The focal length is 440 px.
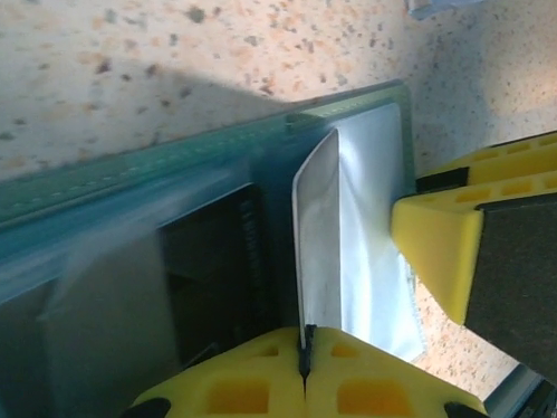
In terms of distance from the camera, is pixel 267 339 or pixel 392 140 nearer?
pixel 267 339

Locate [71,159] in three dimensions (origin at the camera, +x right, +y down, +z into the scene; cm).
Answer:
(-3.7, -0.9, 7.9)

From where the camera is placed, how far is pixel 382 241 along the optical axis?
0.151 meters

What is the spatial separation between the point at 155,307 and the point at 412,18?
0.122 meters

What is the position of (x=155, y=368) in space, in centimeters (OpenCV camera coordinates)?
(-2.7, 3.5, 9.8)

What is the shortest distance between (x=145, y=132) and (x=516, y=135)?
8.51 inches

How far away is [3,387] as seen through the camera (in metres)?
0.079

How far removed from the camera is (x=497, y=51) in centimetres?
19.5

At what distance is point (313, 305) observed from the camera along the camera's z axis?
0.104 metres

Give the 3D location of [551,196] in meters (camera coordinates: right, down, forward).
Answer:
(0.067, -0.003, 0.103)

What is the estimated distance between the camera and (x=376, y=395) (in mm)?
70

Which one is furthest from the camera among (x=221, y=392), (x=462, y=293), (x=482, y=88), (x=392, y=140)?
(x=482, y=88)

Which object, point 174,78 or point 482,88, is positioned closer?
point 174,78

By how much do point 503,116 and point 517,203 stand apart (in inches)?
5.13

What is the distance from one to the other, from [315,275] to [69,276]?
0.176 ft

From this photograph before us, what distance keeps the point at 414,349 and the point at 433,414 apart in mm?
137

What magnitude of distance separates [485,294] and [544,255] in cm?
1.9

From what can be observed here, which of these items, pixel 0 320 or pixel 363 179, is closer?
pixel 0 320

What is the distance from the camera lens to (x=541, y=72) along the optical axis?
245mm

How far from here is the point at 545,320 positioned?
10.9 cm

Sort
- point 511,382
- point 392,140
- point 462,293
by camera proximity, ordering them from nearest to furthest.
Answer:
1. point 462,293
2. point 392,140
3. point 511,382

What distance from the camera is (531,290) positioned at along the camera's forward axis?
0.109 meters

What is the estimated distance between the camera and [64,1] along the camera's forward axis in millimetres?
73
